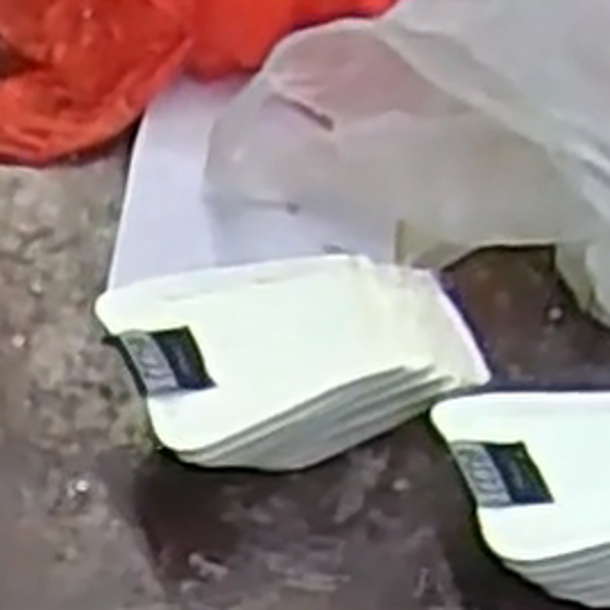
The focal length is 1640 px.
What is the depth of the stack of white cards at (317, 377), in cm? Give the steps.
Edges: (139, 392), (473, 335)
Physical size: about 13.9 cm
Apparent size = sqrt((473 - 139)^2 + (392 - 335)^2) = 339 px
Distance = focal length * physical size / apparent size = 1640 * 13.9 / 339 = 67.2 cm
